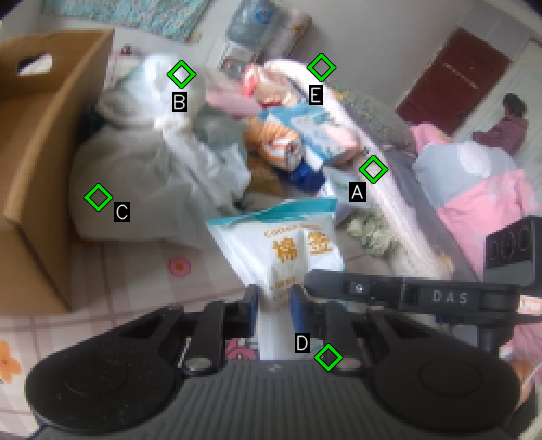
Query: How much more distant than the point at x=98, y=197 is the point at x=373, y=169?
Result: 28.6cm.
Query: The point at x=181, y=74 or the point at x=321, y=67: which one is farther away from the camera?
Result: The point at x=321, y=67.
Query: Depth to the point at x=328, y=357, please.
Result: 6.4cm.
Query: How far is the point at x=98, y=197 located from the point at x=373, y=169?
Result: 43.6cm.
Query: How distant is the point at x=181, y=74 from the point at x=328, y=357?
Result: 26.1cm.
